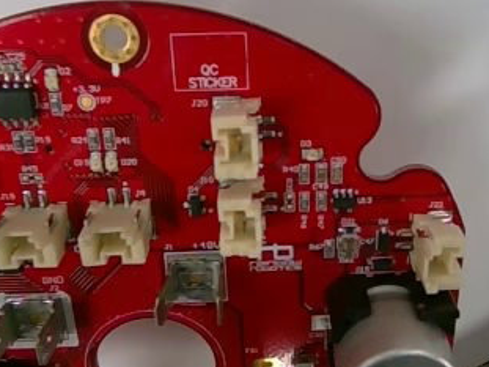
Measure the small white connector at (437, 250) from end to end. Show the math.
Actual size ≈ 1.2 cm
Opposite edges: (435, 292), (439, 216)
Size in pixels = √((439 − 435)² + (292 − 216)²) = 76 px
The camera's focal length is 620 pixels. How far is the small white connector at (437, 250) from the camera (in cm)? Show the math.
Depth = focal length × actual size / size in pixels = 620 × 1.2 / 76 = 9.8 cm
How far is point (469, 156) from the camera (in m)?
0.111
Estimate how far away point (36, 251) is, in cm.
8.7
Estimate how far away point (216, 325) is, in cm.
10.1
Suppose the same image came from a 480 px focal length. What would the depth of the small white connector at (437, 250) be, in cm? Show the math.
Depth = focal length × actual size / size in pixels = 480 × 1.2 / 76 = 7.6 cm
